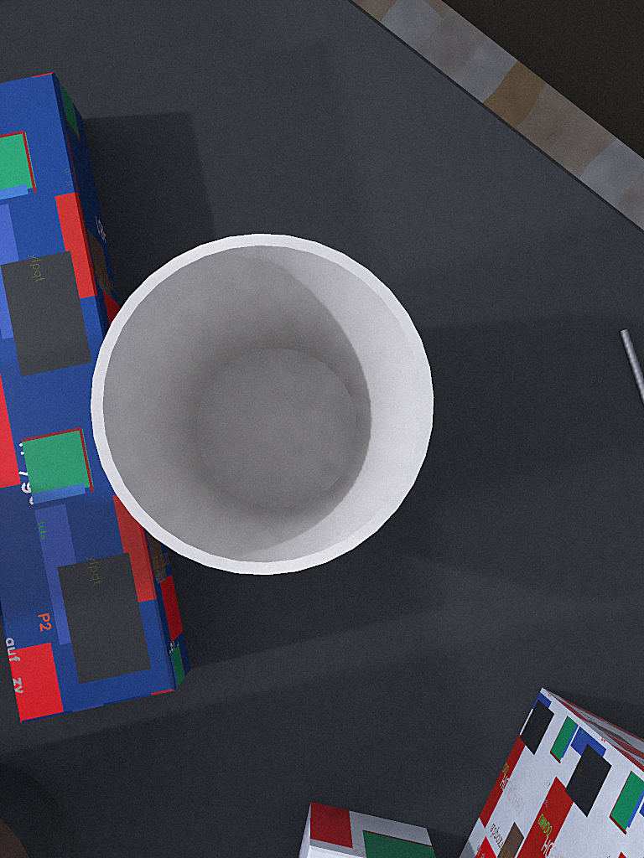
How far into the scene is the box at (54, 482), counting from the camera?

30.3 cm

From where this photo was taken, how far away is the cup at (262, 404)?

34.0 cm

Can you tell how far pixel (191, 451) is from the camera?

32.7 cm

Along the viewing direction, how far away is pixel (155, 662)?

29.9 cm

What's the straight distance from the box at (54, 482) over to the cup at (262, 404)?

7.5 cm

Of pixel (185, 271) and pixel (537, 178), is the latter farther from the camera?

Yes

